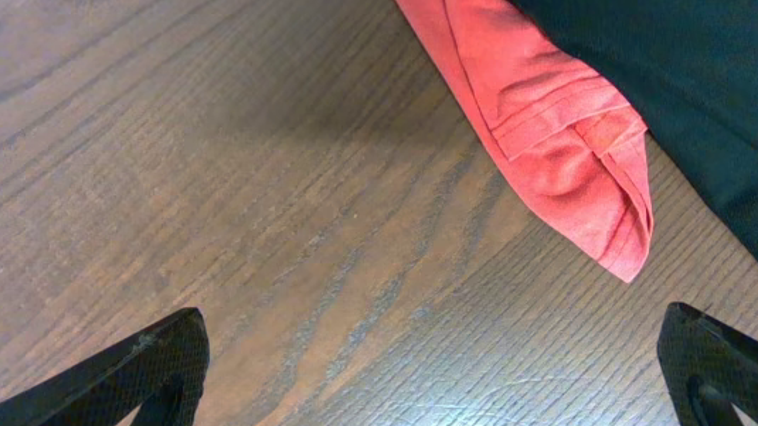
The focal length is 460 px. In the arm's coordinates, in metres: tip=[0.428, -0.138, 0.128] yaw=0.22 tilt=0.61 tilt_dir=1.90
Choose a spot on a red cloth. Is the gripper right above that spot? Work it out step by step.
Red cloth: pixel (547, 136)
Going straight down, the gripper lands at: (450, 294)
Gap right in the image ~ 0.046 m
Gap up in the image ~ 0.074 m
Image right, in the arm's axes = (cos(yaw), sin(yaw)) = (cos(0.22), sin(0.22)) = (0.976, 0.218)
Image up, in the arm's axes = (-sin(yaw), cos(yaw)) = (-0.218, 0.976)
Move = gap right * image right + gap up * image up = 0.046 * (0.976, 0.218) + 0.074 * (-0.218, 0.976) = (0.029, 0.082) m
New position = tip + move = (0.428, -0.138) + (0.029, 0.082) = (0.457, -0.056) m
Distance to move = sqrt(0.029**2 + 0.082**2) = 0.087 m
Lined up (within 0.02 m)? 0.087 >= 0.02, so no
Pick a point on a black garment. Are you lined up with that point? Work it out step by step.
Black garment: pixel (745, 53)
Going straight down, the gripper lands at: (450, 294)
Gap right in the image ~ 0.145 m
Gap up in the image ~ 0.118 m
Image right, in the arm's axes = (cos(yaw), sin(yaw)) = (cos(0.22), sin(0.22)) = (0.976, 0.218)
Image up, in the arm's axes = (-sin(yaw), cos(yaw)) = (-0.218, 0.976)
Move = gap right * image right + gap up * image up = 0.145 * (0.976, 0.218) + 0.118 * (-0.218, 0.976) = (0.116, 0.147) m
New position = tip + move = (0.428, -0.138) + (0.116, 0.147) = (0.544, 0.009) m
Distance to move = sqrt(0.116**2 + 0.147**2) = 0.187 m
Lined up (within 0.02 m)? 0.187 >= 0.02, so no
